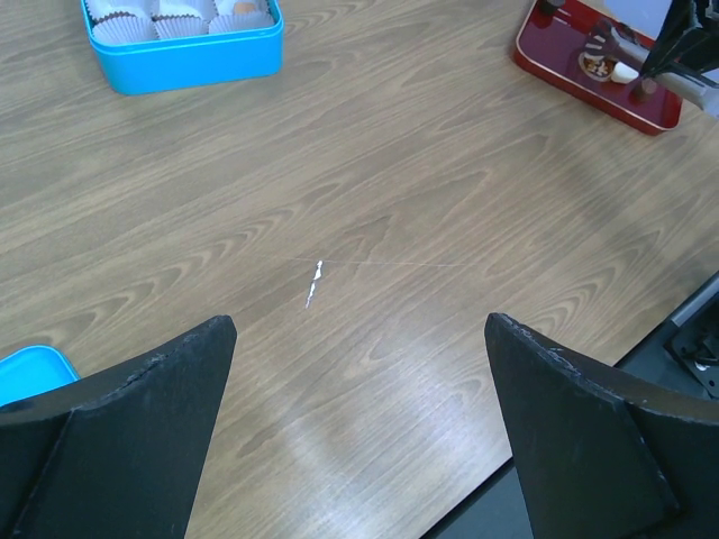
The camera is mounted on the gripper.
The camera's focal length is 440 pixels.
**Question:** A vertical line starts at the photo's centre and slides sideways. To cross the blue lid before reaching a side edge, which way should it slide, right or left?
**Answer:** Left

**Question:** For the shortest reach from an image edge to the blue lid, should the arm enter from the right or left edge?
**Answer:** Left

